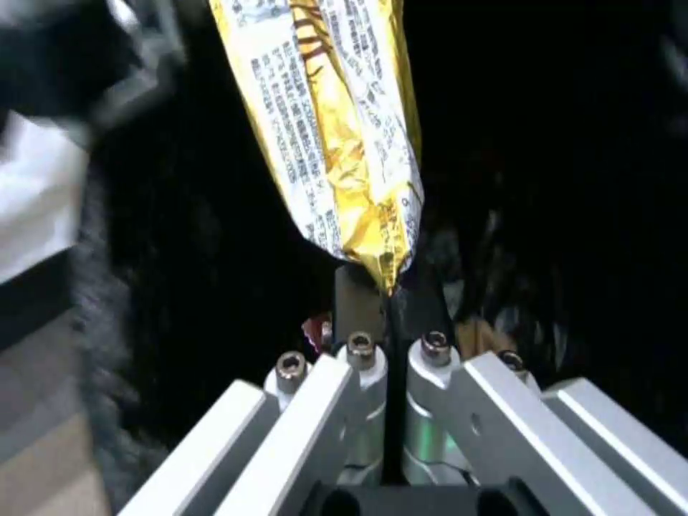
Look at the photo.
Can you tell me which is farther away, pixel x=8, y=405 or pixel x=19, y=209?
Pixel x=8, y=405 is farther.
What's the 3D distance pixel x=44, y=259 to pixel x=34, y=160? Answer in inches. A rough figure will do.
Straight line: 5in.
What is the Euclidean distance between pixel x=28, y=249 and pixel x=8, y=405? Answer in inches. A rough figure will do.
My estimate is 12in.
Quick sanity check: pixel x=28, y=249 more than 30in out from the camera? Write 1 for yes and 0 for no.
0
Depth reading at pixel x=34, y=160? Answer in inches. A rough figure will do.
15in, roughly.
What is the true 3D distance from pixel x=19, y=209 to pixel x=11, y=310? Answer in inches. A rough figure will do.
approx 6in
